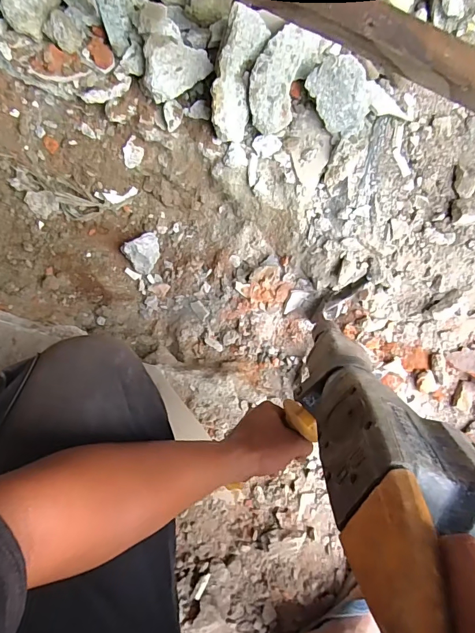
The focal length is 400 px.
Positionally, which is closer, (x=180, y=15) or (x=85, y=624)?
(x=85, y=624)

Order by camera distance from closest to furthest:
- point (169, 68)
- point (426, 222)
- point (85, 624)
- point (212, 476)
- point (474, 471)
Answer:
point (474, 471) → point (85, 624) → point (212, 476) → point (169, 68) → point (426, 222)

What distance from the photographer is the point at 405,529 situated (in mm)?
204

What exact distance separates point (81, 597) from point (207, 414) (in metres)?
0.321

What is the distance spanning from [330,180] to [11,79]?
1.784ft

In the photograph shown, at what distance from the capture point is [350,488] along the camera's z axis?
0.263m

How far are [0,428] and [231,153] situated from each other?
19.66 inches

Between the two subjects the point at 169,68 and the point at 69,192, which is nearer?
the point at 169,68

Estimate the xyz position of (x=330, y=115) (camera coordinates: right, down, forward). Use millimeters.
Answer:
(145, -313, 618)

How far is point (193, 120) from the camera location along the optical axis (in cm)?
61.8

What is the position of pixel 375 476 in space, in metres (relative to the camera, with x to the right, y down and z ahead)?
(0.085, 0.099, 0.245)

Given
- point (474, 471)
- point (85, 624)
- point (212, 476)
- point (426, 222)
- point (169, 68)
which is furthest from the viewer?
point (426, 222)

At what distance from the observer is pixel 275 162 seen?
64.5cm

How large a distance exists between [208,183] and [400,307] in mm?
406

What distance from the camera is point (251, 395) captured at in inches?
25.24

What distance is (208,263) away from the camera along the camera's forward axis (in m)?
0.766

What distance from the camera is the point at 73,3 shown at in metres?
0.575

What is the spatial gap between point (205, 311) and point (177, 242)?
159 mm

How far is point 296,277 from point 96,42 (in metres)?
0.486

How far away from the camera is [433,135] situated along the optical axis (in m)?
0.673

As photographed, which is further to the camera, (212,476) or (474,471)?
(212,476)

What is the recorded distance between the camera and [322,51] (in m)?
0.620

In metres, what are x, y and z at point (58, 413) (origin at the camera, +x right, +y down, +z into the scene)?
(-0.153, 0.083, 0.339)
